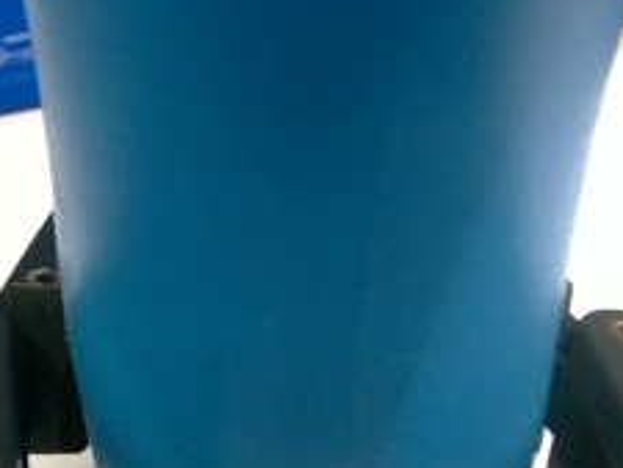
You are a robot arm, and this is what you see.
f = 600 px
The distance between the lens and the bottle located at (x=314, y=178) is 43 mm.
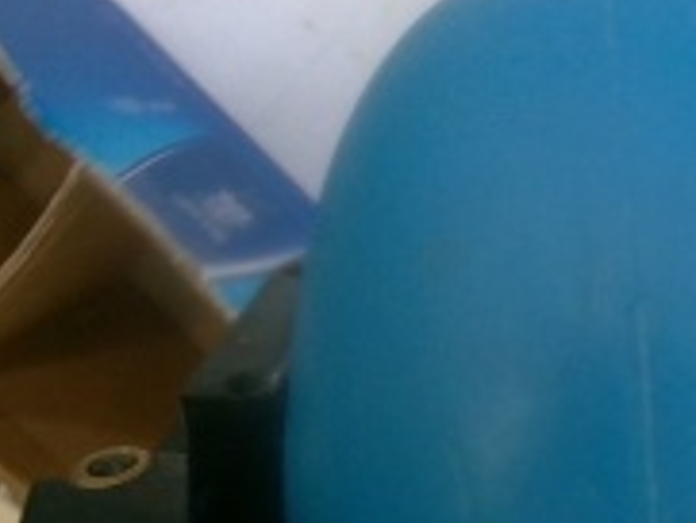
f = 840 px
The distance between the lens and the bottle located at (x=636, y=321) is 63 mm.
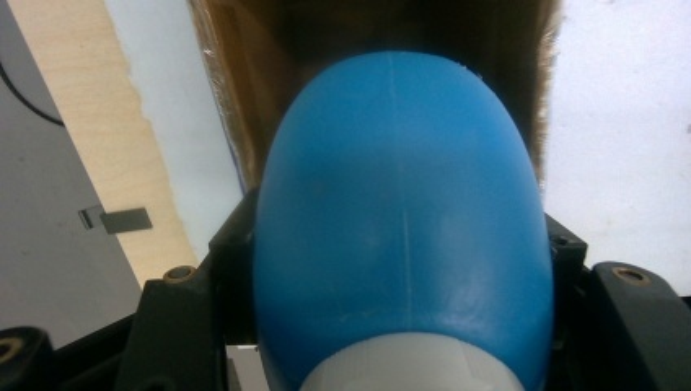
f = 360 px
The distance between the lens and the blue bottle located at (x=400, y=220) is 65 mm.
